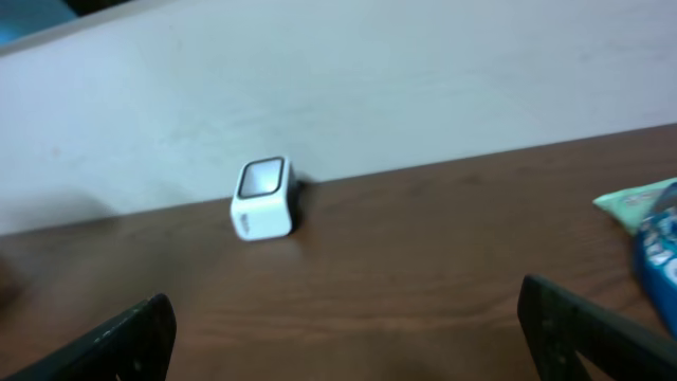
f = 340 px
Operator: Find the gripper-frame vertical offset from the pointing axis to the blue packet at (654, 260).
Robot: Down by 103 mm.
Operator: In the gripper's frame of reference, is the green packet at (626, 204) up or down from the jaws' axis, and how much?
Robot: Down by 98 mm.
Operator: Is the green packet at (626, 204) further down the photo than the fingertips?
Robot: No.
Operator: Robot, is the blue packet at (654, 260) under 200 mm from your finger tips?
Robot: No.
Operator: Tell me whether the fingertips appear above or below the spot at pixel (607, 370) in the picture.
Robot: Above.
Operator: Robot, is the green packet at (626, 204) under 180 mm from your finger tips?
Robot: No.
